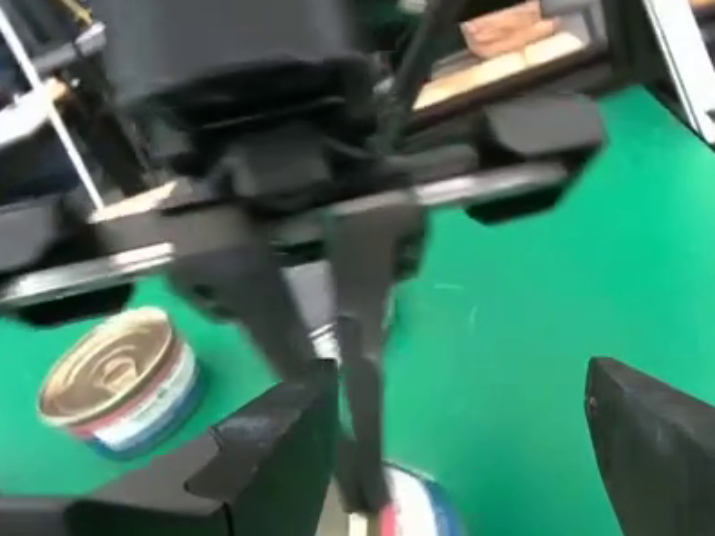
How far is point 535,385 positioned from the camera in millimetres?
272

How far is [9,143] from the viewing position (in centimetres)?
169.6

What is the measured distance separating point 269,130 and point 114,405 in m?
0.224

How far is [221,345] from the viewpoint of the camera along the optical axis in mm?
402

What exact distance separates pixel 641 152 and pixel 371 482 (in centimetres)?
32.6

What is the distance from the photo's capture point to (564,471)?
0.761ft

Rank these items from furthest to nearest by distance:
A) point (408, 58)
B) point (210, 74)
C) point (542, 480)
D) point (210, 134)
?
point (408, 58) → point (542, 480) → point (210, 134) → point (210, 74)

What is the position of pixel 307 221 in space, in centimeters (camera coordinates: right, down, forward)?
(-1.4, -1.3, 16.8)

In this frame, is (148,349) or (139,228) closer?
(139,228)

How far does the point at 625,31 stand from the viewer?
427 millimetres

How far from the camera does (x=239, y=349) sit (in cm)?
39.0

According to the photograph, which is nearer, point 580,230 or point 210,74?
point 210,74

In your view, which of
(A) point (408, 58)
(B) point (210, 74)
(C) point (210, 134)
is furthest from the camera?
(A) point (408, 58)

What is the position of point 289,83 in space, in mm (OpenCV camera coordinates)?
(-14, -40, 130)

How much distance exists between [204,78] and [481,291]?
0.250m

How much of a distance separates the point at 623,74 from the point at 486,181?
356 mm

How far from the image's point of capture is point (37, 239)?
15.3cm

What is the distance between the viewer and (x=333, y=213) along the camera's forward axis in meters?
0.165

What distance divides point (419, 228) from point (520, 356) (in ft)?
0.515

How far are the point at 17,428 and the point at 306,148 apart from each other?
371mm

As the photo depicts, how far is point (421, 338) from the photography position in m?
0.328

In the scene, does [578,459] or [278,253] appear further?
[578,459]

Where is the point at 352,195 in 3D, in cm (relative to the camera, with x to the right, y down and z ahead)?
(-0.1, -2.0, 16.6)
